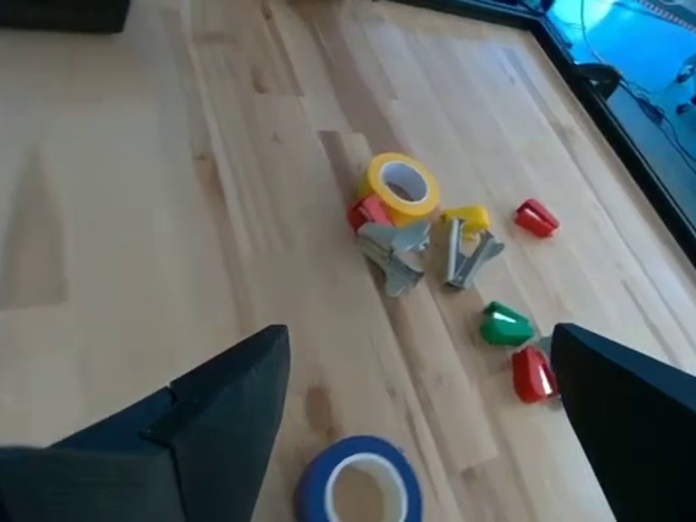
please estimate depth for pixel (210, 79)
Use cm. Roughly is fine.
38 cm.

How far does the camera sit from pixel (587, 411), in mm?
88 mm.

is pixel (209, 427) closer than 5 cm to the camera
No.

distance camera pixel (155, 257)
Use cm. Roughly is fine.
29 cm.

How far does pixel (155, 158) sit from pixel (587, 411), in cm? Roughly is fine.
31 cm.

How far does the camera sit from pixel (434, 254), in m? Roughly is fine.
0.37 m.

